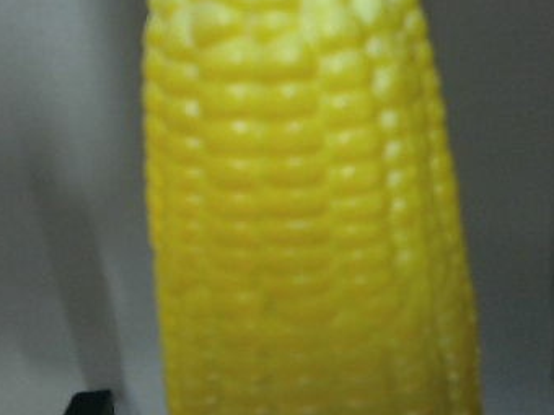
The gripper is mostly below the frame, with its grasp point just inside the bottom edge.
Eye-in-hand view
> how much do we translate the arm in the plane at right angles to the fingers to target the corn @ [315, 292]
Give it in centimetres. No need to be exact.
1 centimeter left and 5 centimeters up
